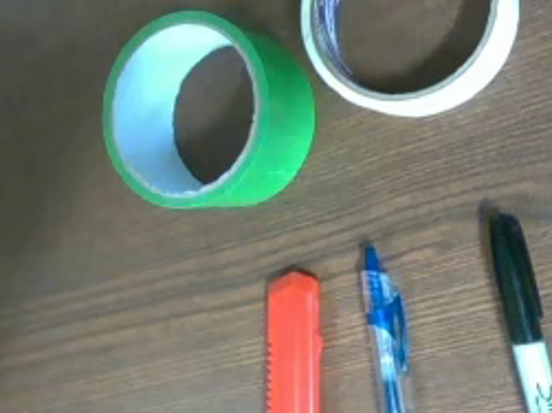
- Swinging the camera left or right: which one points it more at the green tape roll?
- Left
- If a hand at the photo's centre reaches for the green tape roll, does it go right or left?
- Left
